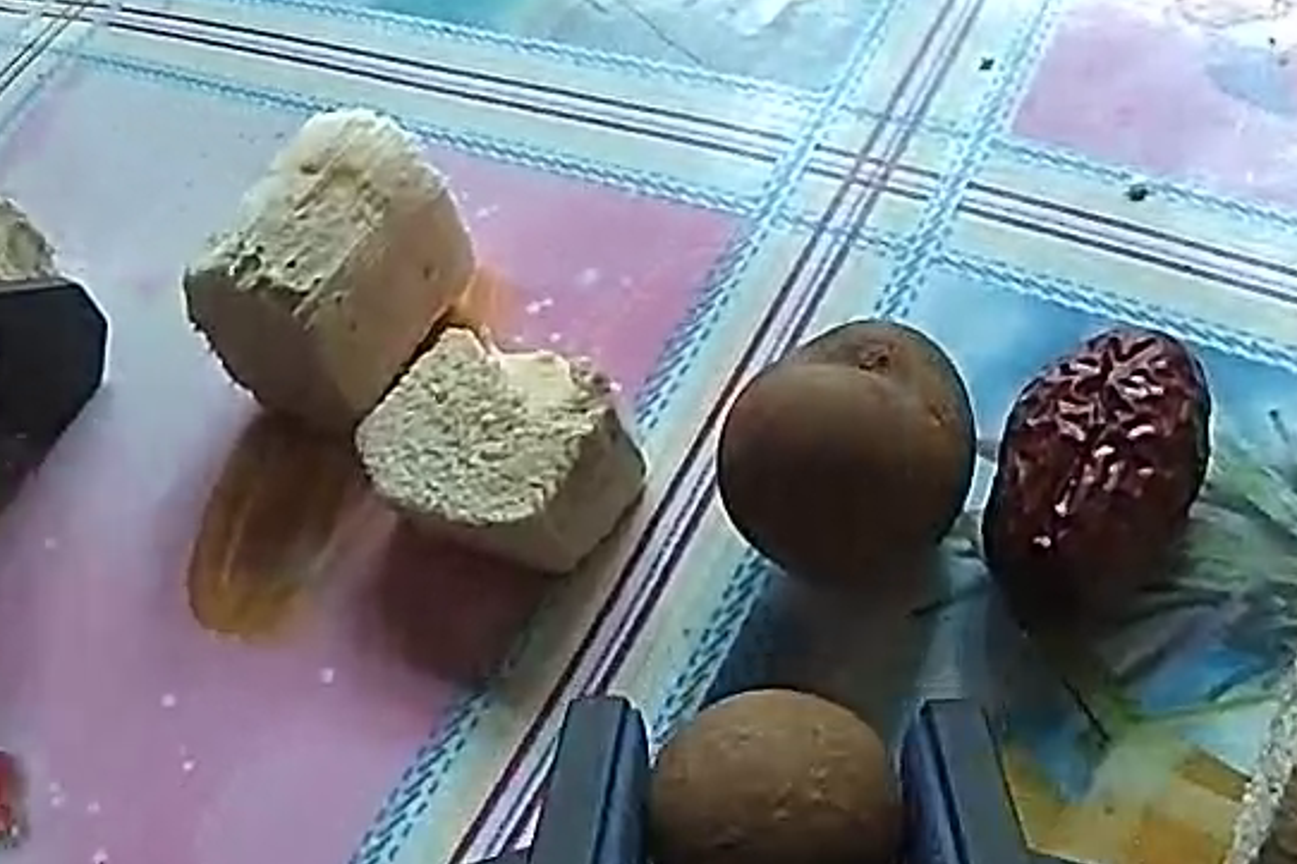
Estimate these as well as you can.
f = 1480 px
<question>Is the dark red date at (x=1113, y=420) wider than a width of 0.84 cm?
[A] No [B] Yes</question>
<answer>[B]</answer>
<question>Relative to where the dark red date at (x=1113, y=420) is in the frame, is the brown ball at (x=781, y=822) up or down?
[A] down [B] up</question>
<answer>[A]</answer>
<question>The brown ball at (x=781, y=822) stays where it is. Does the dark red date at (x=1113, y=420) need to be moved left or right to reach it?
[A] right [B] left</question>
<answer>[B]</answer>
